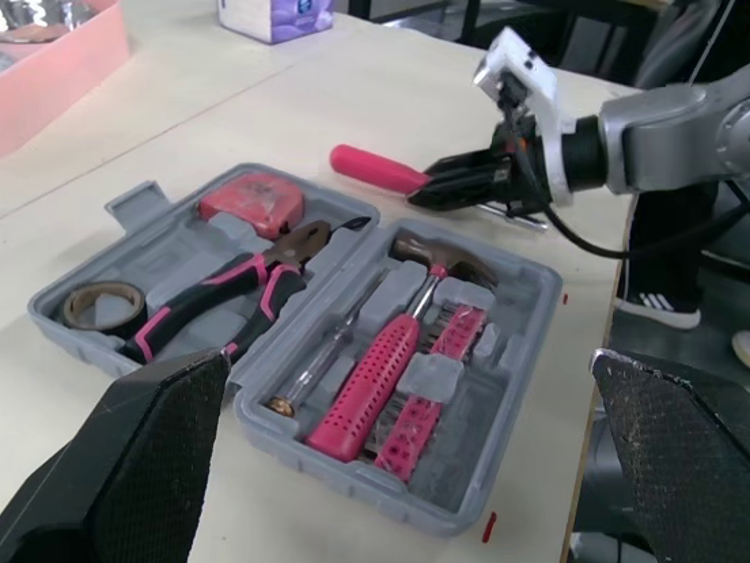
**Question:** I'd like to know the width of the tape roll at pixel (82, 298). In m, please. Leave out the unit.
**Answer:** 0.043

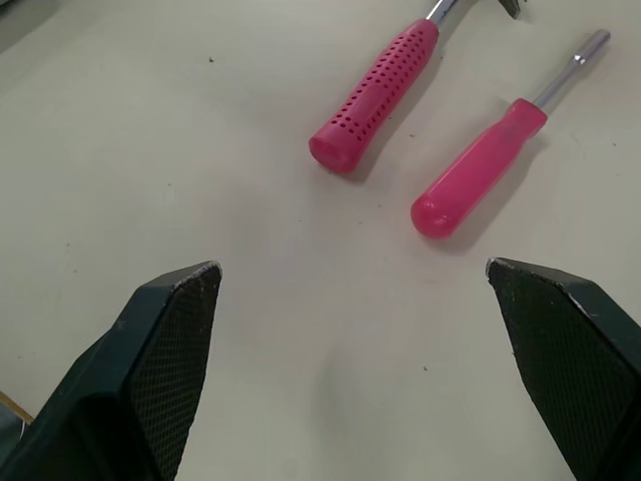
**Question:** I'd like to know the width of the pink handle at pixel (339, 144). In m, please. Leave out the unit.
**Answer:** 0.020

